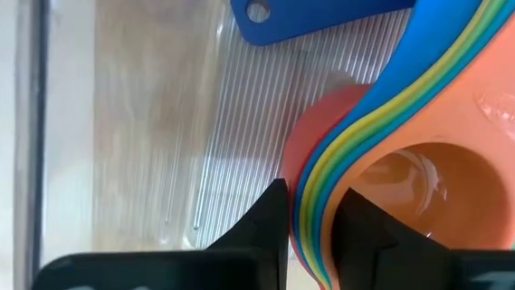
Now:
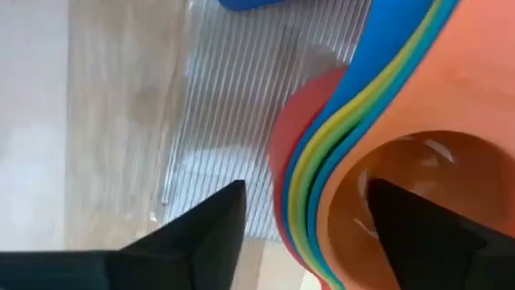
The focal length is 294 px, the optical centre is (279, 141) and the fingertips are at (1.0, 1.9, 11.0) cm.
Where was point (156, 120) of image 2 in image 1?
[176, 139]
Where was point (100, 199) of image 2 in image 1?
[125, 219]
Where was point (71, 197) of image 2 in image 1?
[99, 220]
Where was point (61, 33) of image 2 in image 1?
[88, 70]
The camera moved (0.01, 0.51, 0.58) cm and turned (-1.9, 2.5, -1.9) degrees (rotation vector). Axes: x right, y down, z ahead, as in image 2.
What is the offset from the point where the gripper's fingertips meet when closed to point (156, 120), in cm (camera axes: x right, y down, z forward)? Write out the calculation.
In image 1: (176, 139)
Lens distortion: small, but the parallax is too slight for a reliable depth
Estimated depth ≈ 14.1 cm
Right of the camera = (x - centre x) * depth / focal length = (156 - 279) * 14.1 / 294 = -5.9 cm
Down from the camera = (y - centre y) * depth / focal length = (120 - 141) * 14.1 / 294 = -1.0 cm
Offset = (right, down, depth) - fingertips = (-5.9, -1.0, 14.1) - (1.0, 1.9, 11.0) = (-6.9, -2.9, 3.1) cm
Between the fingers? no
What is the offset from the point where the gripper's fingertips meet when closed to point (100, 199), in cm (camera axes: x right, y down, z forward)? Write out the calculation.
In image 1: (125, 219)
Lens distortion: small
Corrected for the turn = (125, 219) rotated by (1.9, -2.5, 1.9) degrees = (107, 205)
Shift in x = 107 - 100 = 7 px, too small to triangulate
Estimated depth ≈ 14.8 cm
Right of the camera = (x - centre x) * depth / focal length = (100 - 279) * 14.8 / 294 = -9.0 cm
Down from the camera = (y - centre y) * depth / focal length = (199 - 141) * 14.8 / 294 = 2.9 cm
Offset = (right, down, depth) - fingertips = (-9.0, 2.9, 14.8) - (1.0, 1.9, 11.0) = (-10.0, 1.0, 3.8) cm
Between the fingers? no
